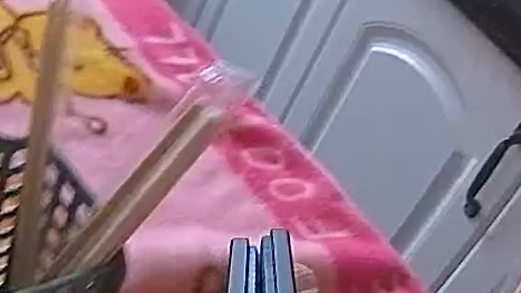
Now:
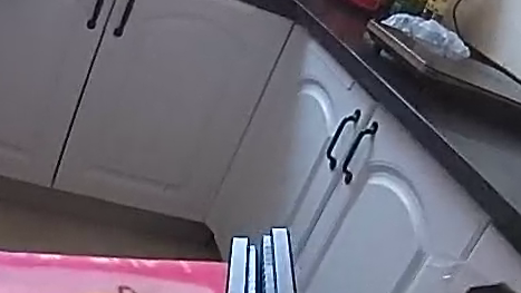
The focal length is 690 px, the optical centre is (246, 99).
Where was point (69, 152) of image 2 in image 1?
out of view
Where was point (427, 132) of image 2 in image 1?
out of view
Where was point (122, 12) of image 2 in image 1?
out of view
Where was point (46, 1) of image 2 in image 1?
out of view
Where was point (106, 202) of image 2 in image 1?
out of view
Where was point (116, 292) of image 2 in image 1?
out of view
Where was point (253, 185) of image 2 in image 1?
out of view
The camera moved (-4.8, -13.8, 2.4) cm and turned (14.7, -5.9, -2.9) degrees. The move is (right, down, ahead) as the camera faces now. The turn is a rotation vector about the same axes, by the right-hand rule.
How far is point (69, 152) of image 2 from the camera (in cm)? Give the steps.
In image 1: out of view, so can't triangulate
Estimated depth ~ 159.8 cm
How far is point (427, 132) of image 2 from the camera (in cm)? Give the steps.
In image 1: out of view, so can't triangulate
Estimated depth ~ 102.2 cm
